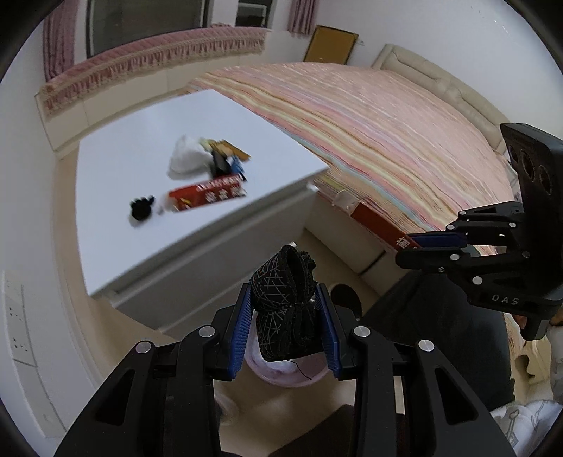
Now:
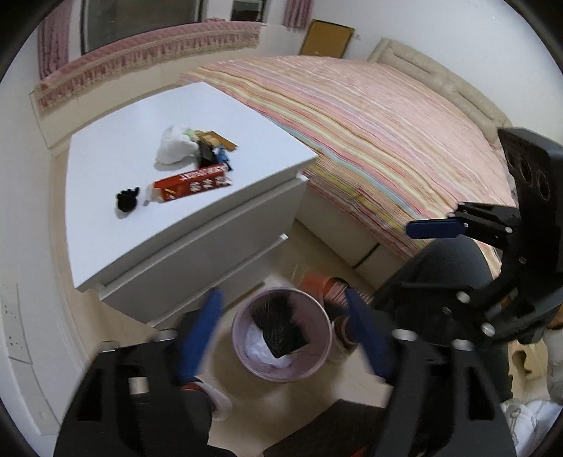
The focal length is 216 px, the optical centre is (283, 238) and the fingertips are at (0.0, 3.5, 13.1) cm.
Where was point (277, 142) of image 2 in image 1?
[289, 153]
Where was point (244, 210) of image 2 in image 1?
[257, 220]
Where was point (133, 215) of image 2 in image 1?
[147, 224]
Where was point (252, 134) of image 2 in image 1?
[264, 144]
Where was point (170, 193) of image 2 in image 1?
[186, 203]
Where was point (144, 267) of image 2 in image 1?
[157, 275]
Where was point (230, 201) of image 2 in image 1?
[245, 212]
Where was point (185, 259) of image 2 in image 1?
[198, 268]
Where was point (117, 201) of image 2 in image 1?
[131, 209]
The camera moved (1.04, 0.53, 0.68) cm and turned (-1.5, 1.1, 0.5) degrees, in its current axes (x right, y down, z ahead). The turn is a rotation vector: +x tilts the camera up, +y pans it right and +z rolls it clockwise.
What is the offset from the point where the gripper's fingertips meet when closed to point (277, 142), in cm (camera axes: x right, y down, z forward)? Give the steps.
Same point in image 1: (289, 153)
Lens distortion: small
Corrected for the turn = (289, 153) rotated by (1.5, -1.1, -0.5) degrees = (284, 146)
Shift in x = 284 - 277 = 7 px, too small to triangulate
Depth ~ 29.1 cm
Right of the camera ~ -0.8 cm
Down from the camera ~ -13.8 cm
From the fingertips = (right, down, depth) - fingertips = (-0.8, -13.8, 29.1) - (0.0, 3.5, 13.1) = (-0.8, -17.3, 16.0) cm
Is that point where the fingertips would close? no
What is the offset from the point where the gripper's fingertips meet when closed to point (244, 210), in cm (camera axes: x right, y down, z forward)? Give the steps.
Same point in image 1: (257, 220)
Lens distortion: small
Corrected for the turn = (257, 220) rotated by (1.5, -1.1, -0.5) degrees = (253, 214)
Shift in x = 253 - 244 = 9 px, too small to triangulate
Depth ~ 27.4 cm
Right of the camera = (x - centre x) * depth / focal length = (244 - 283) * 27.4 / 216 = -4.9 cm
Down from the camera = (y - centre y) * depth / focal length = (210 - 238) * 27.4 / 216 = -3.6 cm
From the fingertips = (right, down, depth) - fingertips = (-4.9, -3.6, 27.4) - (0.0, 3.5, 13.1) = (-4.9, -7.1, 14.3) cm
Is that point where the fingertips would close? no
